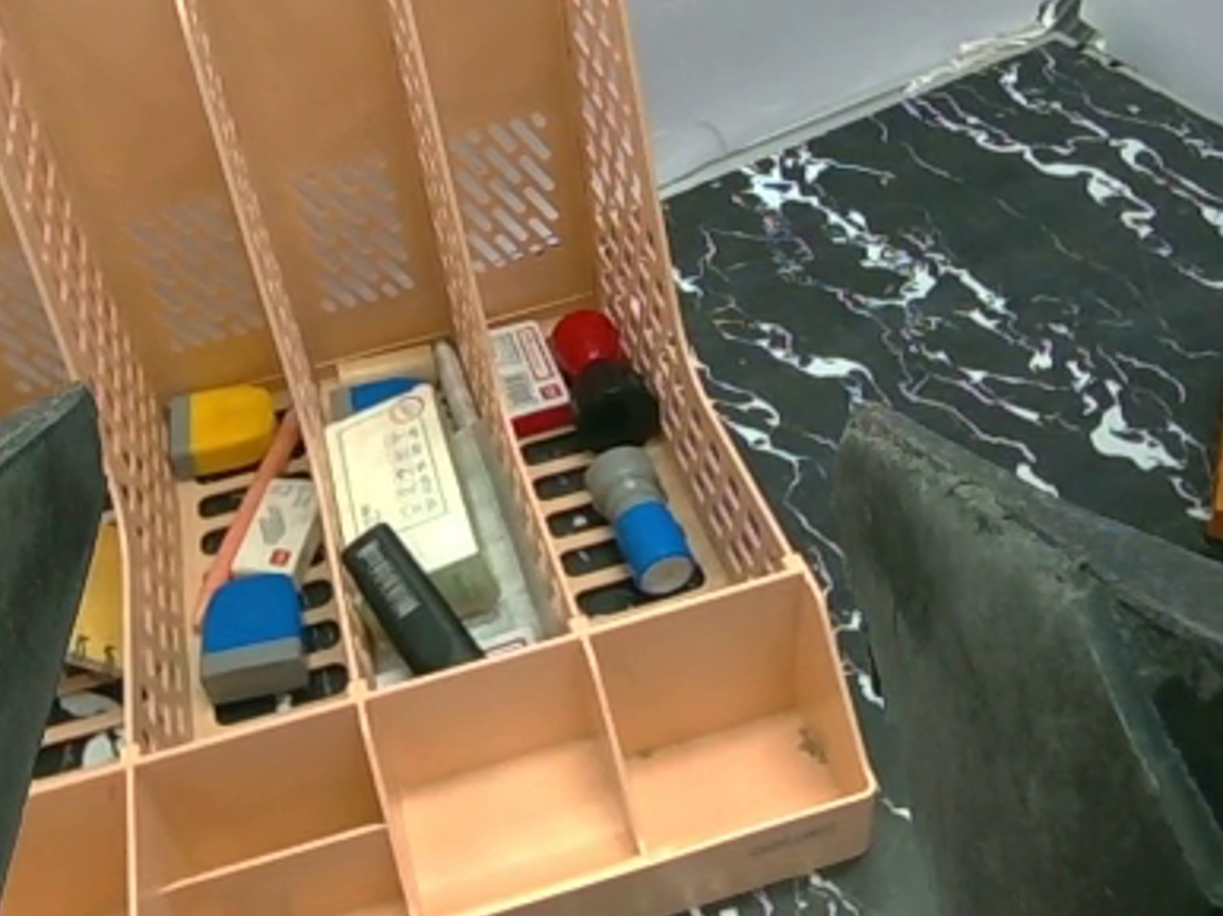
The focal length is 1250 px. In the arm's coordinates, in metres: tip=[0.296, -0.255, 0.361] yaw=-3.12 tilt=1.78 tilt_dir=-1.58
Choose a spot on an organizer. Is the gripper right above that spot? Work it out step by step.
Organizer: at (438, 778)
Spot straight below the gripper: below the image
Error right in the image ≈ -0.054 m
Error up in the image ≈ 0.140 m
Image right, in the arm's axes = (cos(yaw), sin(yaw)) = (cos(-3.12), sin(-3.12)) = (-1.000, -0.022)
Image up, in the arm's axes = (-sin(yaw), cos(yaw)) = (0.022, -1.000)
Move = error right × image right + error up × image up = -0.054 × (-1.000, -0.022) + 0.140 × (0.022, -1.000) = (0.057, -0.139) m
New position = tip + move = (0.296, -0.255) + (0.057, -0.139) = (0.353, -0.394) m
Distance to move = √(0.057² + (-0.139)²) = 0.150 m
Lined up (within 0.02 m)? 0.150 ≥ 0.02, so no
